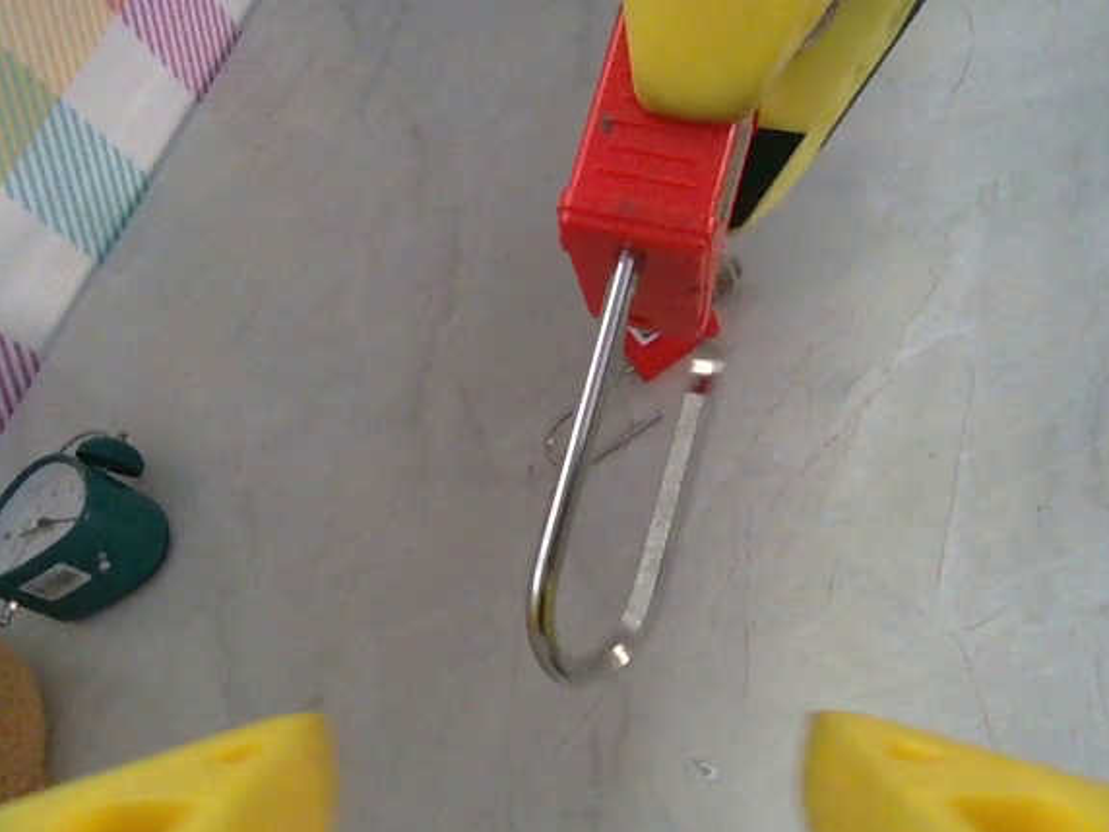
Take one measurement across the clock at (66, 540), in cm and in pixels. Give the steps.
Actual size ≈ 9.2 cm
Opposite edges: (26, 468), (104, 607)
Size in the image = √((104 − 26)² + (607 − 468)²) = 159 px
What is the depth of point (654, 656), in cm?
31.7
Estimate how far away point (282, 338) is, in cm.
48.2
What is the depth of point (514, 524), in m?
0.37
